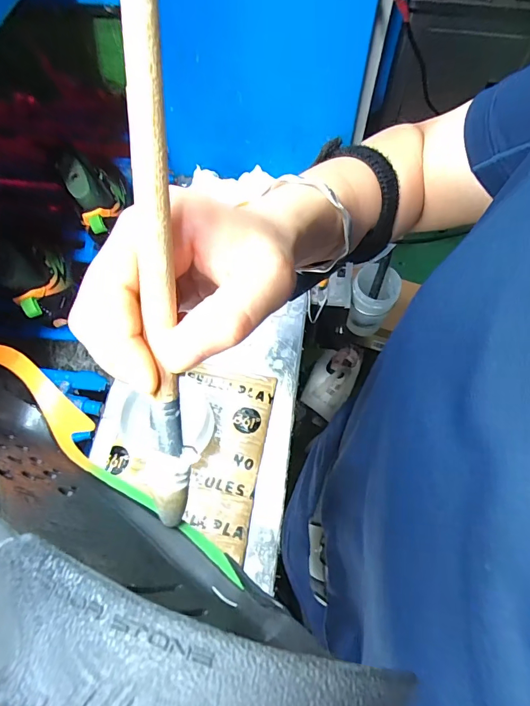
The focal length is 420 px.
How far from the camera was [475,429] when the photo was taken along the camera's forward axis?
145 millimetres

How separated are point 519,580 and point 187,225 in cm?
14.9

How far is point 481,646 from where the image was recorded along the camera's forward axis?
0.390 ft

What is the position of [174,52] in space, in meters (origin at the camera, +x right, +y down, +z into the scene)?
(-0.112, -0.373, 0.510)

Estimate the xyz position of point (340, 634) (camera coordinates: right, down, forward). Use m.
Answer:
(0.049, 0.181, 0.271)

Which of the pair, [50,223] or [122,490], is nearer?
[122,490]

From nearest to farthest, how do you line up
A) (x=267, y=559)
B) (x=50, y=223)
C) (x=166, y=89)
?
(x=267, y=559) < (x=166, y=89) < (x=50, y=223)

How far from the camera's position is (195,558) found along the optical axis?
0.570ft

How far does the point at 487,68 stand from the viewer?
1.212 metres

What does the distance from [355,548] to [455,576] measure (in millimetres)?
136

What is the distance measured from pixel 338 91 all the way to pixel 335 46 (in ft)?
0.194

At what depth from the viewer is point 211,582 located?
16.5cm

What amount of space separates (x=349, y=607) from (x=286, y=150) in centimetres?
61.6

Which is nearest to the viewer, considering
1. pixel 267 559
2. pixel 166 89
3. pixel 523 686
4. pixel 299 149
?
pixel 523 686

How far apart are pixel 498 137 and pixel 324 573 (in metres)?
0.308

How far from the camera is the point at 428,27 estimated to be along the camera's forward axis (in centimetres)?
111.9

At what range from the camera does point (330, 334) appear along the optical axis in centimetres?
75.9

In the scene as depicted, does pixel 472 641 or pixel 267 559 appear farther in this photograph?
pixel 267 559

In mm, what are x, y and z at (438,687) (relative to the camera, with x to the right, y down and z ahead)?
(54, 103, 129)

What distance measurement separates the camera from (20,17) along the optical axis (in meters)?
0.555

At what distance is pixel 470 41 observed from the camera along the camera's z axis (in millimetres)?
1105

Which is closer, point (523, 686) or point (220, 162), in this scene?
point (523, 686)

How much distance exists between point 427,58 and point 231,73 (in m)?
0.937
